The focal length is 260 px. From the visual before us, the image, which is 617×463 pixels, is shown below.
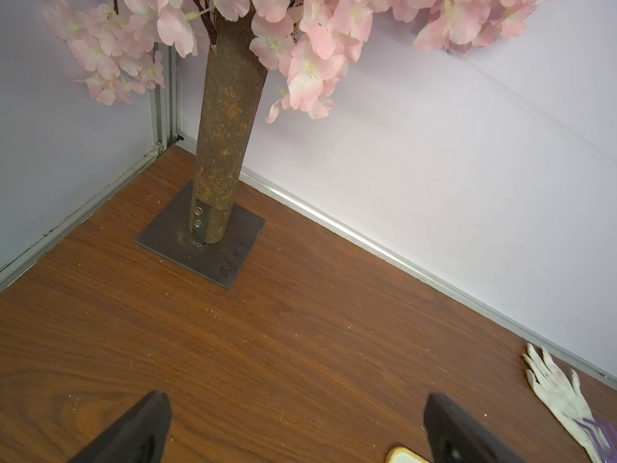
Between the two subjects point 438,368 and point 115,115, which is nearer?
point 115,115

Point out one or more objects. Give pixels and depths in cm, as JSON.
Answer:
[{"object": "metal base plate", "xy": [202, 244], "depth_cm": 38.0}]

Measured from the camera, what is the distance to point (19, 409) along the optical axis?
21.2 cm

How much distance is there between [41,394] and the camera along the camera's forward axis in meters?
0.224

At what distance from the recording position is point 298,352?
34.6 centimetres

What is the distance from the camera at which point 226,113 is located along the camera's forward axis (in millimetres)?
242

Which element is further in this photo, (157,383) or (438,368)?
(438,368)

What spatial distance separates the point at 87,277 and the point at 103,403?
13.8 centimetres

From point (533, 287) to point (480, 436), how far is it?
0.609 meters

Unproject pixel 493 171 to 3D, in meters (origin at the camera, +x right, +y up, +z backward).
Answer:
(0.281, 0.083, -0.415)

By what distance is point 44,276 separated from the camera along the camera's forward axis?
281 mm

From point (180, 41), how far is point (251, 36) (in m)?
0.053

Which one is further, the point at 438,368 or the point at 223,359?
the point at 438,368

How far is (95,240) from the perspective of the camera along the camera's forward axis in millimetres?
326

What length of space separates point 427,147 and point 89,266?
0.495 m

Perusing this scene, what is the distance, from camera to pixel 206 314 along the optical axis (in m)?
0.326

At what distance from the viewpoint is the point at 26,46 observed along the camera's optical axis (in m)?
0.251

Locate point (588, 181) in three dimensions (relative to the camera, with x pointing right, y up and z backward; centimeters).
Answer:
(39.6, 6.6, -39.2)
